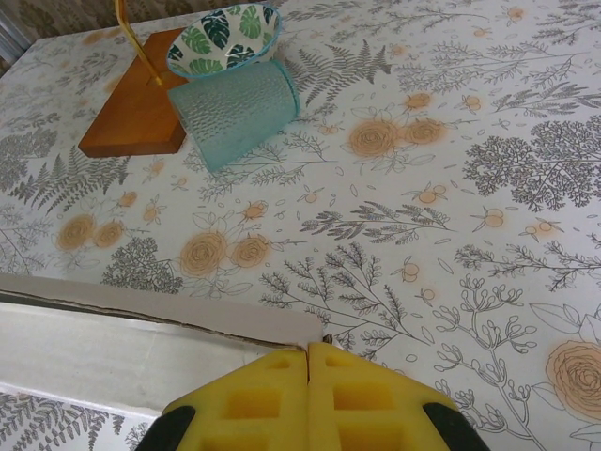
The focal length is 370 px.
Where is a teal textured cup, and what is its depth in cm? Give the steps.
Location: (230, 110)
Edge pixels: (221, 73), (259, 142)
Span in the image = √((259 − 221)² + (142 − 73)²) = 79 px
Physical span ≈ 6.4 cm
Depth = focal length × physical span ÷ span in the image = 370 × 6.4 ÷ 79 = 30.0 cm
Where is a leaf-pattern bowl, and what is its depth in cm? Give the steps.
Location: (235, 37)
Edge pixels: (167, 54), (280, 25)
Span in the image = √((280 − 167)² + (54 − 25)²) = 117 px
Physical span ≈ 12.1 cm
Depth = focal length × physical span ÷ span in the image = 370 × 12.1 ÷ 117 = 38.3 cm
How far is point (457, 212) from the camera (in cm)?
25.8
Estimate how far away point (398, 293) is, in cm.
23.8
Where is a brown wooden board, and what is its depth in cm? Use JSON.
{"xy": [136, 122], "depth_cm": 39.2}
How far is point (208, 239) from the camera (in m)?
0.303
